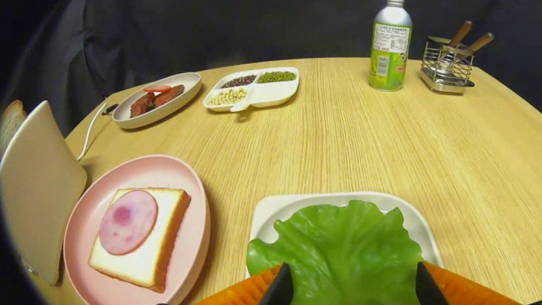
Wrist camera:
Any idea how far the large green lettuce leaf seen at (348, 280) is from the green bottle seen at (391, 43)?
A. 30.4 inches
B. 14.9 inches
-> B
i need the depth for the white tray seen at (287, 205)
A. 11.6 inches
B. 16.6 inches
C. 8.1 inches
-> C
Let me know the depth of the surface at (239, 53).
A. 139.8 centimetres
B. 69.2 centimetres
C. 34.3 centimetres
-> B
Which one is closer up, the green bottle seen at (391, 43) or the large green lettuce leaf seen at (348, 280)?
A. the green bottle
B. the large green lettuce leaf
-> B
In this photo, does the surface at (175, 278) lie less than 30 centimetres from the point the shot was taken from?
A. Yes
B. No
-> A
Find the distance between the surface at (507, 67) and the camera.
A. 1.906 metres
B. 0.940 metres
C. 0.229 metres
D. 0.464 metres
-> D
